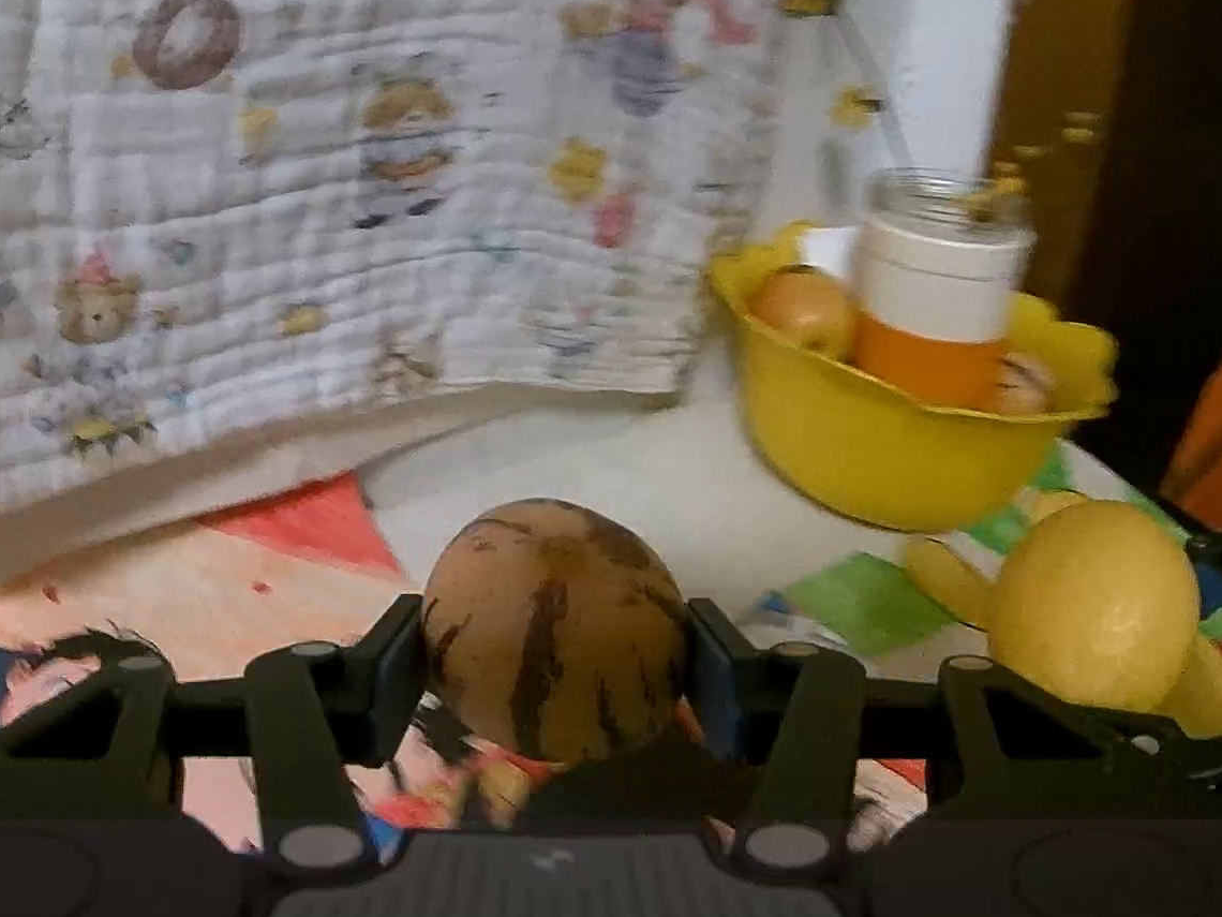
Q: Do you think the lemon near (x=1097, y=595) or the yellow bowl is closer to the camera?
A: I'd say the lemon.
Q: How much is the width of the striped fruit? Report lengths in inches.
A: 1.8 inches
